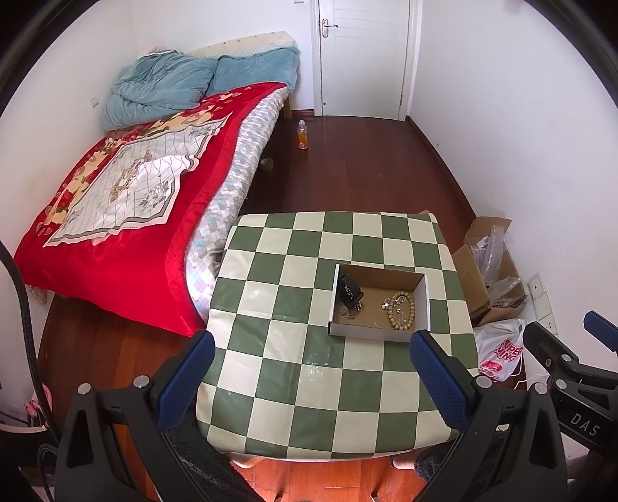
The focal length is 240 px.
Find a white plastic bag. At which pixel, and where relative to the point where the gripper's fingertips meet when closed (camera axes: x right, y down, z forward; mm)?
[502, 351], offset (676, 282, 452)

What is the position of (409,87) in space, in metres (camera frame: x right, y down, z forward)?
(0.926, -1.636, 1.635)

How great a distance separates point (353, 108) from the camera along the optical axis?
1.92 meters

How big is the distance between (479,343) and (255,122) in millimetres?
1340

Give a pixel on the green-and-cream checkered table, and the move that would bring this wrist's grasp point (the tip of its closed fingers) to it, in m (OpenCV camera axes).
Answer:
(294, 371), offset (-0.029, 0.160, 0.261)

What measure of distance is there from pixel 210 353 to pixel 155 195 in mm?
756

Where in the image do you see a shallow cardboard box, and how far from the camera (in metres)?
(425,294), 0.398 metres

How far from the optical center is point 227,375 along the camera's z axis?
0.39 meters

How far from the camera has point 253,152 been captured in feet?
2.81

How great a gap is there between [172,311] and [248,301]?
263 mm

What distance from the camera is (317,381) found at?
38.0 centimetres

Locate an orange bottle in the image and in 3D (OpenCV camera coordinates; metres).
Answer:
(302, 135), at (-0.056, -0.904, 1.531)

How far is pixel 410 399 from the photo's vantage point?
0.35m

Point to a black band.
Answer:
[348, 289]

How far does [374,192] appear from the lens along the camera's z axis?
130.6 cm

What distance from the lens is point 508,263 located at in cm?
77.3

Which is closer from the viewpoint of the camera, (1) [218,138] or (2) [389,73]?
(1) [218,138]

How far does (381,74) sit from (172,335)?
8.068 feet

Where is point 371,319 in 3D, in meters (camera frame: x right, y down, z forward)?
(0.118, 0.111, 0.441)

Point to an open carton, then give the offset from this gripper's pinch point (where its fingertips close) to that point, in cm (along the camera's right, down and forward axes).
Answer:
(489, 270), offset (78.8, 0.5, 69.9)

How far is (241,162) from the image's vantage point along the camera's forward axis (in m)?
0.78

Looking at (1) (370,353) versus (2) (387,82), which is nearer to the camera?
(1) (370,353)
